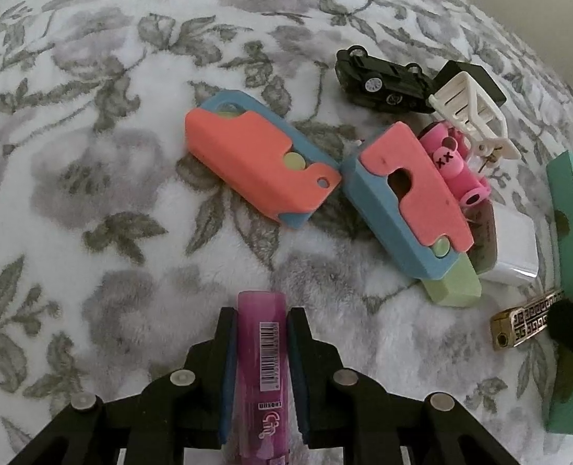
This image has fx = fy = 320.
3D distance between the spot at (31, 360) and the spot at (198, 428) (meters):
0.093
dist the spot at (361, 154) to the spot at (396, 103) (meters):
0.075
sensor-to-spot at (349, 123) distance (meters):
0.172
the spot at (111, 4) to the spot at (472, 88) dist (meters):
0.252
camera proximity the spot at (111, 4) vs the spot at (198, 428):
spot at (198, 428)
